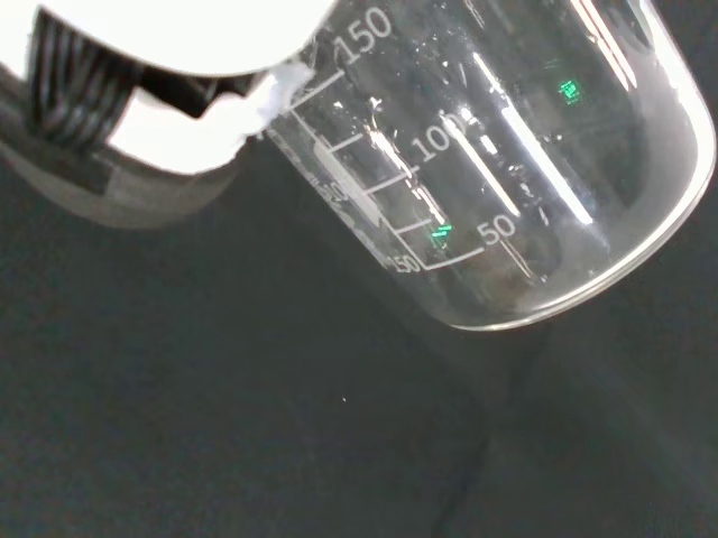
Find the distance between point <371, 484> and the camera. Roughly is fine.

roughly 30 centimeters

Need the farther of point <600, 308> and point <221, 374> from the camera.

point <600, 308>

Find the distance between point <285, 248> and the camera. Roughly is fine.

roughly 28 centimeters

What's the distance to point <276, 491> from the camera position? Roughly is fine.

roughly 27 centimeters

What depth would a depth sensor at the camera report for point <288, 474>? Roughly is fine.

roughly 28 centimeters

